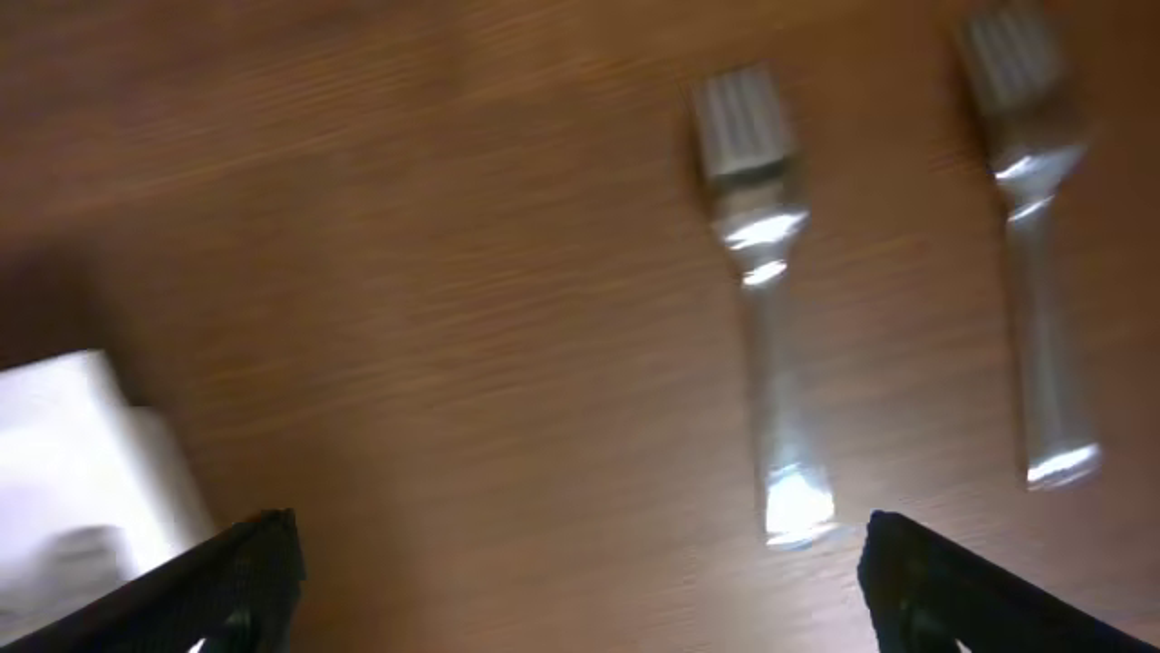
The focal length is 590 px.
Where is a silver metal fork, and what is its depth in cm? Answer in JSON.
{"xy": [747, 142], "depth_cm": 21.1}
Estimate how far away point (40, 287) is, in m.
0.219
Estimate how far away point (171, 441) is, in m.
0.230
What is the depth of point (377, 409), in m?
0.230
